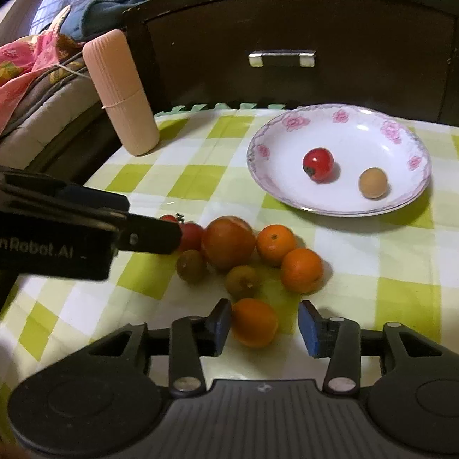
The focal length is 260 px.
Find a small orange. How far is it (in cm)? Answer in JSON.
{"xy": [254, 321], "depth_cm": 13.3}
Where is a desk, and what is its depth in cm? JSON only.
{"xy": [438, 247], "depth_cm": 19.6}
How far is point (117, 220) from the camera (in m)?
0.103
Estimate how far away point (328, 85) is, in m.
0.311
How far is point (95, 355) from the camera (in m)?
0.064
